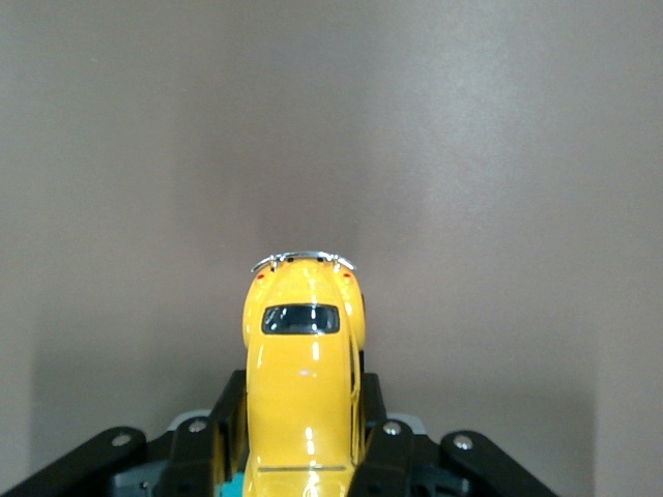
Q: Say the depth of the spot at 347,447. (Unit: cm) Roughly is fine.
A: Approx. 12 cm.
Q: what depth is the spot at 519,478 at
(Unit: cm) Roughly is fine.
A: Approx. 9 cm.
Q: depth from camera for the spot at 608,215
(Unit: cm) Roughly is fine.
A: Approx. 20 cm.
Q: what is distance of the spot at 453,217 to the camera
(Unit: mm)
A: Approx. 209 mm.
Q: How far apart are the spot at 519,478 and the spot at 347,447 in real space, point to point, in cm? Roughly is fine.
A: Approx. 5 cm.
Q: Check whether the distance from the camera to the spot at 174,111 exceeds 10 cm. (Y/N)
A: Y.
